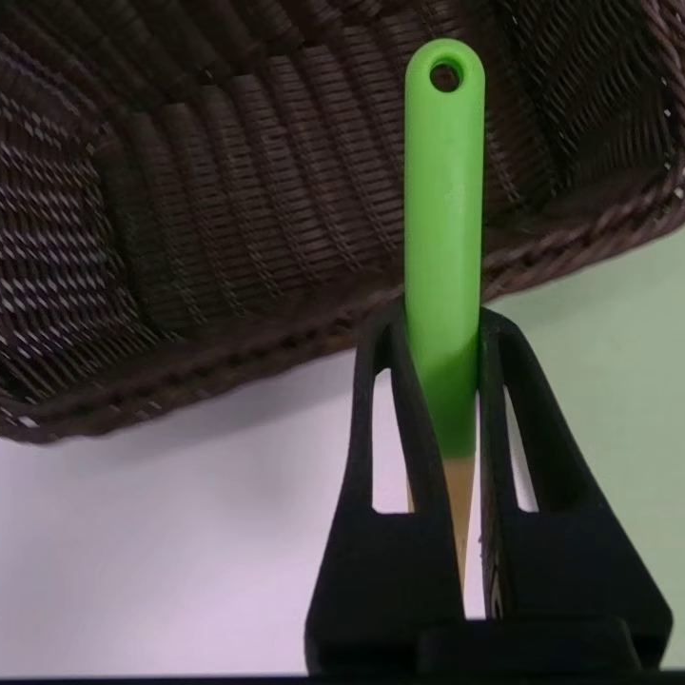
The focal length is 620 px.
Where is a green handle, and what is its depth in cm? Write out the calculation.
Pixel: (441, 112)
Edge pixels: (404, 248), (480, 249)
Size in the image = √((480 - 404)² + (249 - 248)²) = 76 px
Physical size ≈ 1.4 cm
Depth = focal length × physical size / size in the image = 620 × 1.4 / 76 = 11.4 cm
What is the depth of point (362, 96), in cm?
31.3
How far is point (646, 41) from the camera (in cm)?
21.0
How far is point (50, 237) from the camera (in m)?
0.292
